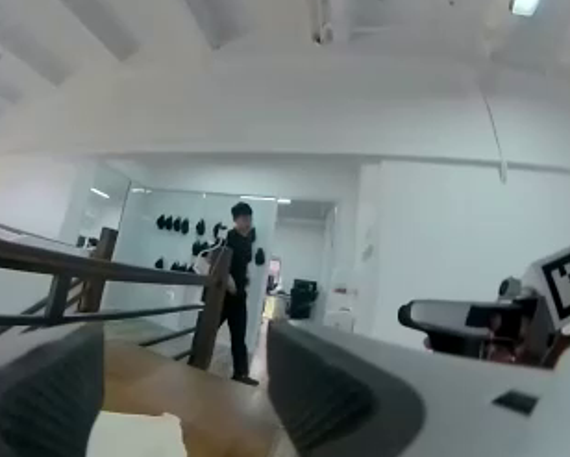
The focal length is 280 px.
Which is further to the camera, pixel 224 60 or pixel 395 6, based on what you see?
pixel 224 60

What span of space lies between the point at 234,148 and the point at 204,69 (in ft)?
4.22

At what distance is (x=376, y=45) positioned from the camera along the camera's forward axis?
106.59 inches

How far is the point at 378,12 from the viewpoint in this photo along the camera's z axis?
7.978 ft

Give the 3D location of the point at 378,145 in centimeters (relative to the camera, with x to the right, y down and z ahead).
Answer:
(82.9, -69.3, 243.7)

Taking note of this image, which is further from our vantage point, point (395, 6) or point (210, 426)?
point (395, 6)

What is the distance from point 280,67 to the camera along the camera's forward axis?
110.45 inches

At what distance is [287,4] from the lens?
251.5 cm

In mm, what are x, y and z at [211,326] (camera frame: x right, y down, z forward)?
(-593, 866, 2347)

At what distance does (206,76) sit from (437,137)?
2523 millimetres

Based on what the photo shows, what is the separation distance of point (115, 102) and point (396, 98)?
11.343ft

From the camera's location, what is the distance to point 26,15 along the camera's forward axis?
2.00 m

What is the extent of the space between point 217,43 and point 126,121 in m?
1.55

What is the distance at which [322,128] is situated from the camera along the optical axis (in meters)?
2.56

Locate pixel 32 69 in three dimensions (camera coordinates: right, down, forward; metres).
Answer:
(-3.934, -2.587, 2.804)

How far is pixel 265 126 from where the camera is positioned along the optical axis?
2.65 metres

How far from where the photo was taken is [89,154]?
3021 mm

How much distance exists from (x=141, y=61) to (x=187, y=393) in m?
4.17

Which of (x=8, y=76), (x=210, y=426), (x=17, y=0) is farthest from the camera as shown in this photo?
(x=8, y=76)

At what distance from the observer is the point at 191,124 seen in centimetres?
279.7

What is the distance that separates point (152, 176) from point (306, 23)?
155.18 inches

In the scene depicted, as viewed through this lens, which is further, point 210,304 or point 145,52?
point 145,52

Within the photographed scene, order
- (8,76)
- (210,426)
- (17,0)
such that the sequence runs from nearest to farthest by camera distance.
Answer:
1. (210,426)
2. (17,0)
3. (8,76)
